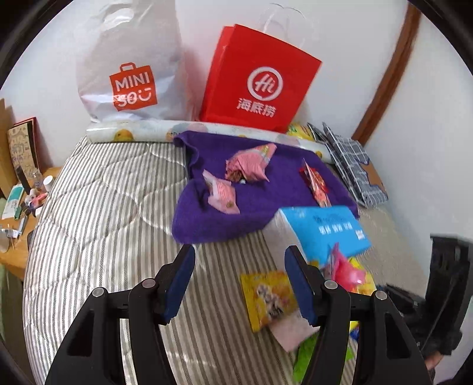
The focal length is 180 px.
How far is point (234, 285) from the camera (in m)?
0.194
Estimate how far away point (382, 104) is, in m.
0.530
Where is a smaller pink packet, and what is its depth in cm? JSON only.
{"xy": [222, 198], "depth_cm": 24.3}
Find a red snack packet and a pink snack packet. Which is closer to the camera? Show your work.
Red snack packet: pixel (312, 178), depth ≈ 34.6 cm
Pink snack packet: pixel (252, 162), depth ≈ 26.8 cm
Comparison: 26.8 < 34.6
Answer: pink snack packet
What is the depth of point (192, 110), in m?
0.378
